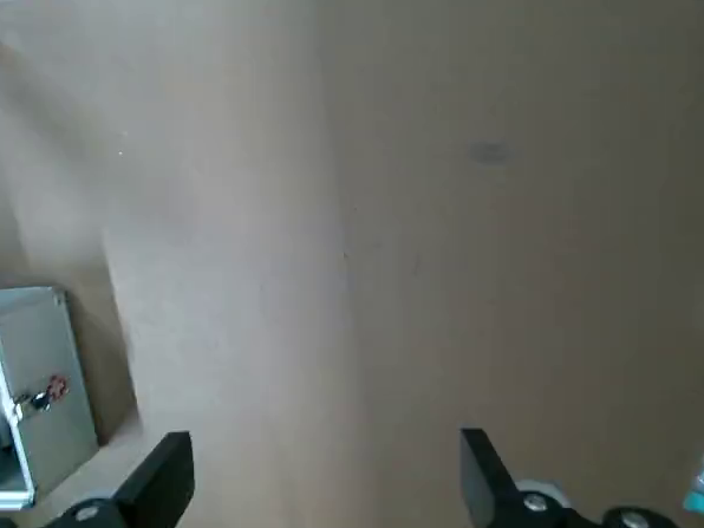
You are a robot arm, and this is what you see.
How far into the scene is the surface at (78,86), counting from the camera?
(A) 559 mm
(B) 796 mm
A
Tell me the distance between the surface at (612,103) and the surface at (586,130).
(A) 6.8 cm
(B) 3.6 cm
B
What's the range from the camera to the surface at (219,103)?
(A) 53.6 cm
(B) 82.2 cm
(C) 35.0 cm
A
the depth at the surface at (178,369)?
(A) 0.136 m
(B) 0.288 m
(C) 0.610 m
C
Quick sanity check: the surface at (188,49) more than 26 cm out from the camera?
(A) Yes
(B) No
A
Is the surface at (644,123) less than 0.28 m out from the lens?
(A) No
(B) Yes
A
